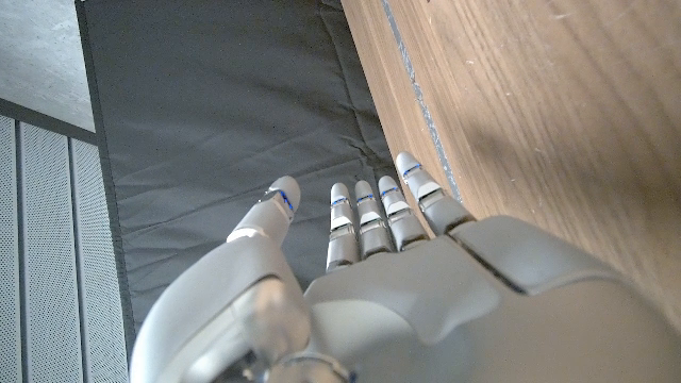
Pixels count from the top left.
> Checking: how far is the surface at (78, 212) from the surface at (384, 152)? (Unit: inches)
58.4
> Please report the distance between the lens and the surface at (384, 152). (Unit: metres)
0.495
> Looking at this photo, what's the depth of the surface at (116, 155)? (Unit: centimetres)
63.0
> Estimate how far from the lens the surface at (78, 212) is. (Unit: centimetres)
113.2
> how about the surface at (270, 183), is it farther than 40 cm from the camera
Yes.
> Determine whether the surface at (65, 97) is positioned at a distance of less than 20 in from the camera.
No.
